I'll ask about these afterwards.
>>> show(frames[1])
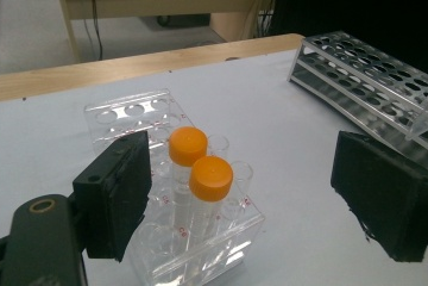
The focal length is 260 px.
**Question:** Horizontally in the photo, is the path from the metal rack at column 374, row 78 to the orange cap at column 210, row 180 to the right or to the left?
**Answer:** Left.

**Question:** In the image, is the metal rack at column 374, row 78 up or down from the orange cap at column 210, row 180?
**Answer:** Up.

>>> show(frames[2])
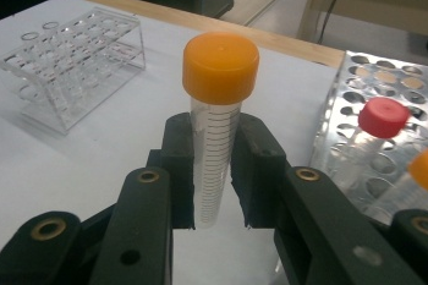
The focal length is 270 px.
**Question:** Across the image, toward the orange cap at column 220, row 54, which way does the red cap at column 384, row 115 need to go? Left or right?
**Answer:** Left.

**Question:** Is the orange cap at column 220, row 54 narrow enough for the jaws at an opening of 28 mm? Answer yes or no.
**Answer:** Yes.

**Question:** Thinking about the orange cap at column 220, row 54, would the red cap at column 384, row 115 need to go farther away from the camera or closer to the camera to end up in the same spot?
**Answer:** Closer.

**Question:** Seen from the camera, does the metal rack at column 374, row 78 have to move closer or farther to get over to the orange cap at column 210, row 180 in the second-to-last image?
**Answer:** Closer.

